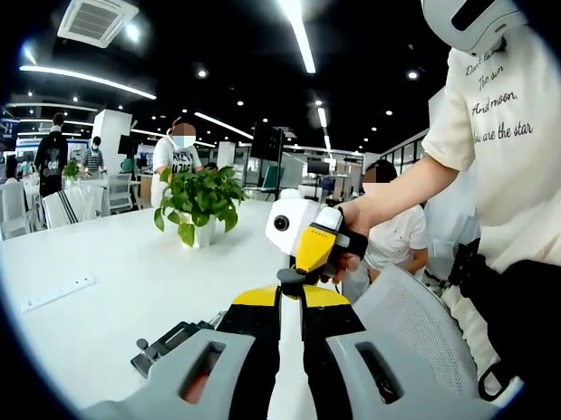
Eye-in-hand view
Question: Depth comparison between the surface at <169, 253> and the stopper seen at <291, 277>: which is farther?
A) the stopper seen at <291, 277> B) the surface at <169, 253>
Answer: B)

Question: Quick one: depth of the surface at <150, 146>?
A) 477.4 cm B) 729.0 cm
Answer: A)

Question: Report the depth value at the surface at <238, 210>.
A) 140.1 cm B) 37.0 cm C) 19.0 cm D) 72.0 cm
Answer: A)

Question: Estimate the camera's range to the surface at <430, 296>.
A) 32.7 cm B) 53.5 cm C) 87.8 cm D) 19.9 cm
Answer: D)

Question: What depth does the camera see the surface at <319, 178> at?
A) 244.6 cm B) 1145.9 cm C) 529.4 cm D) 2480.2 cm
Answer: C)

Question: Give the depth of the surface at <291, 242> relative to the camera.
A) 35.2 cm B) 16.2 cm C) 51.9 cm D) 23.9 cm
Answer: D)

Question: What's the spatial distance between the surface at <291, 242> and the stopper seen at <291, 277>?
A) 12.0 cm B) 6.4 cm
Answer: A)

